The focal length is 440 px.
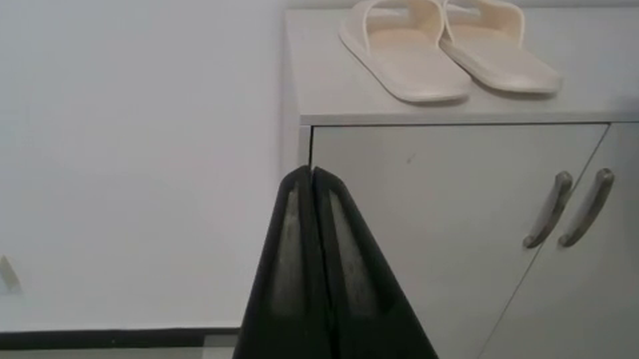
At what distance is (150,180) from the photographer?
609 mm

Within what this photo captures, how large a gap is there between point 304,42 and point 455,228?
21.8cm

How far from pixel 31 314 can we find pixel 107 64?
0.530 meters

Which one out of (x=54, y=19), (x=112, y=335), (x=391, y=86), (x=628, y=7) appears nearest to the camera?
(x=391, y=86)

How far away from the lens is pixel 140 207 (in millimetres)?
634

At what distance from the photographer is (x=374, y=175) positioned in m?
0.341

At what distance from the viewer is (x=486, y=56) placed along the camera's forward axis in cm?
36.8

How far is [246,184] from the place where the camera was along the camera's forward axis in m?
0.632

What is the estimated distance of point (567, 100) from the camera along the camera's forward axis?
35.4cm

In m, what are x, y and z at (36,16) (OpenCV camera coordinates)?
(-0.322, -0.186, 0.467)

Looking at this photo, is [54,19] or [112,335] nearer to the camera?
[54,19]

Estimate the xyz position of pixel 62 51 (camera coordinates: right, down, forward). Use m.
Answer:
(-0.308, -0.153, 0.492)

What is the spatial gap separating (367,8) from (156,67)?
0.926 feet

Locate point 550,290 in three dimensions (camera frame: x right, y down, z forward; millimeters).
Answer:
(236, 115, 466)

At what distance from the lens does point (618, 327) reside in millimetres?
529

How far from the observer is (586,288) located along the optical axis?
18.66 inches

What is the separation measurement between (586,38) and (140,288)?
72.7 centimetres

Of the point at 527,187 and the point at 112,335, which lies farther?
the point at 112,335

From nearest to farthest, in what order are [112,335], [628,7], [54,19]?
[54,19]
[628,7]
[112,335]

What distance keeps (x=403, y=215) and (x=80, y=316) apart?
0.683m

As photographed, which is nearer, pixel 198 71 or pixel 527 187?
pixel 527 187

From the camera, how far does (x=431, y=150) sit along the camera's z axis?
33.6 centimetres

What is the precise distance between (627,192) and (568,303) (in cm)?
15.2
